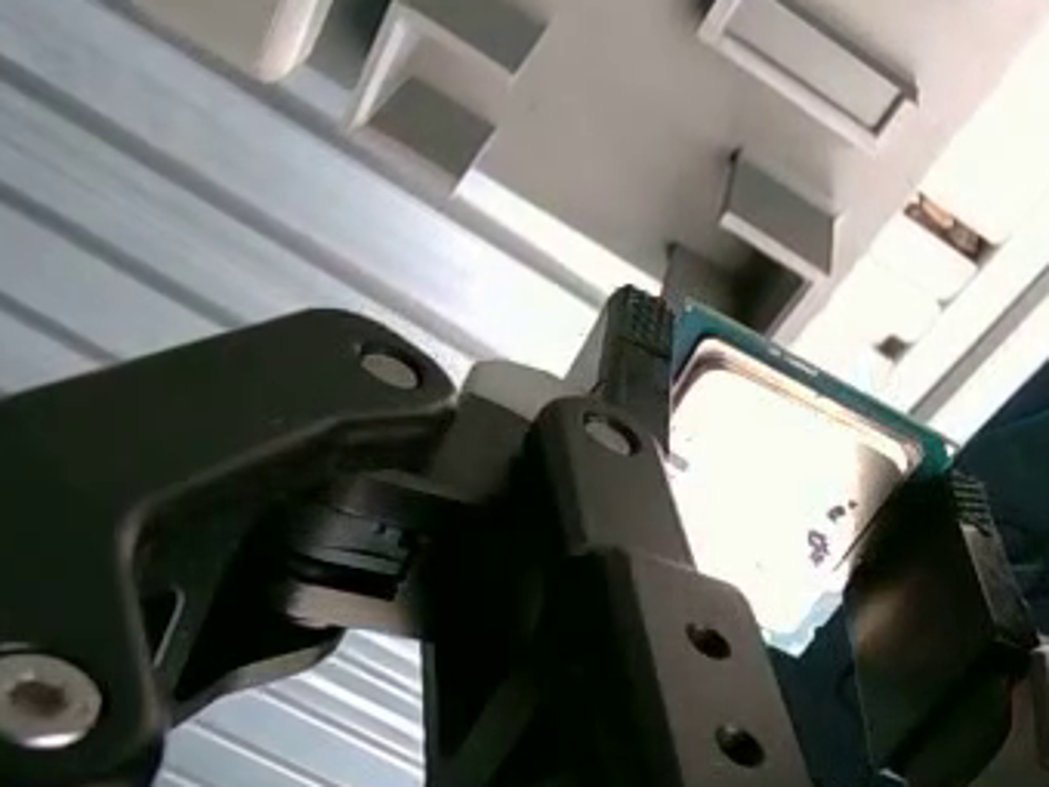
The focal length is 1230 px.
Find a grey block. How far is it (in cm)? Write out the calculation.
Position in the image: (819, 72)
Edge pixels: (712, 3), (896, 123)
Apparent span = √((896 - 712)² + (123 - 3)²) = 220 px
Actual span ≈ 5.6 cm
Depth = focal length × actual span / apparent span = 1230 × 5.6 / 220 = 31.3 cm
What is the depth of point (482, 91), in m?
0.334
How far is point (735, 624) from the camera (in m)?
0.092
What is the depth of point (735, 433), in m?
0.144
